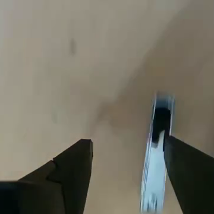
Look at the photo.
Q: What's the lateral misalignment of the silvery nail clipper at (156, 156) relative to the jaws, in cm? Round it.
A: Right by 2 cm
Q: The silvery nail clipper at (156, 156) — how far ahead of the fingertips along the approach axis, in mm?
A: Approximately 13 mm
